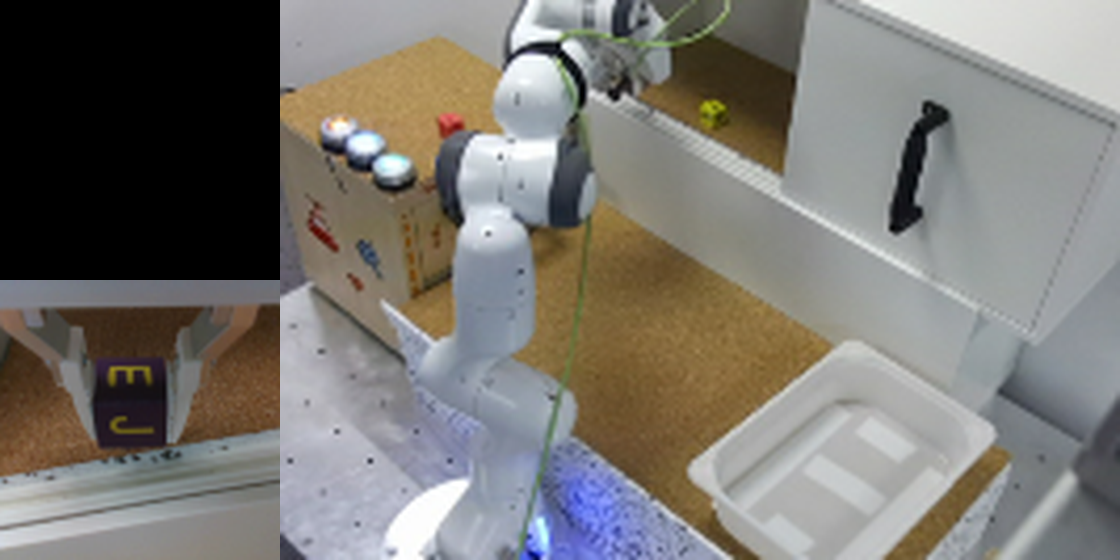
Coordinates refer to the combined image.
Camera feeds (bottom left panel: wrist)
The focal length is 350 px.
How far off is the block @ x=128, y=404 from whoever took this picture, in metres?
0.171 metres

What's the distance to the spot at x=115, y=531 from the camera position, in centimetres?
20.6 centimetres

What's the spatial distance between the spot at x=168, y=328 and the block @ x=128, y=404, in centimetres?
20.5 centimetres

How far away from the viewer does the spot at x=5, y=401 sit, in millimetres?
286 millimetres

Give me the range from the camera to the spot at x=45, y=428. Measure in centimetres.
25.6 centimetres

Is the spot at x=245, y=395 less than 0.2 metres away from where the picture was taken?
nope

